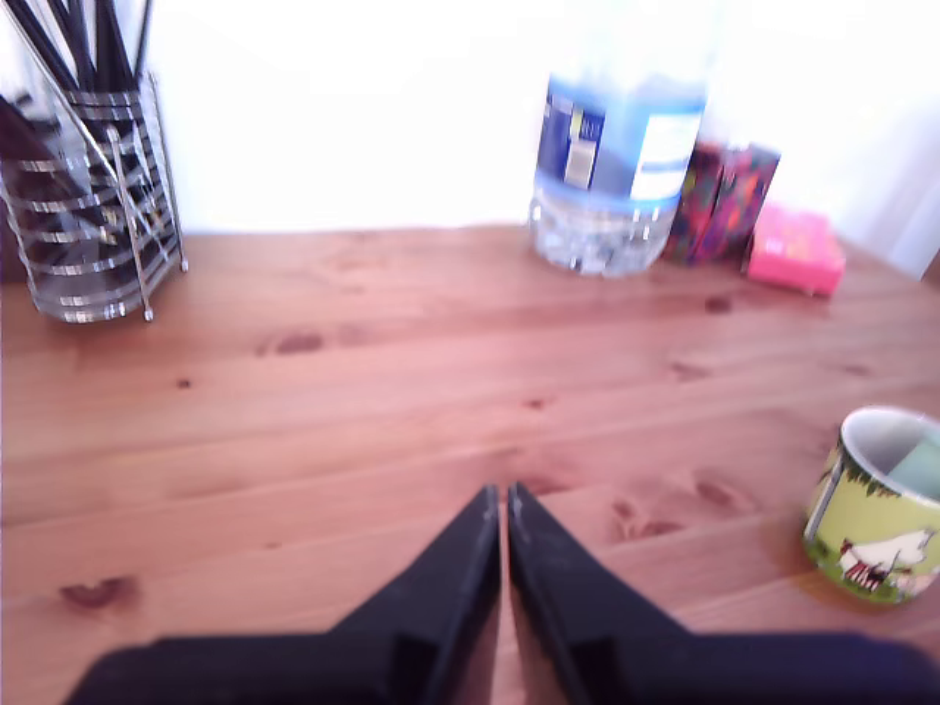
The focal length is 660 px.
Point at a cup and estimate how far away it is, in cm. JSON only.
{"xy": [876, 507], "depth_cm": 34.8}
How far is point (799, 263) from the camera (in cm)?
70.6
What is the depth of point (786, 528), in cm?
41.8
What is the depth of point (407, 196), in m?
0.733
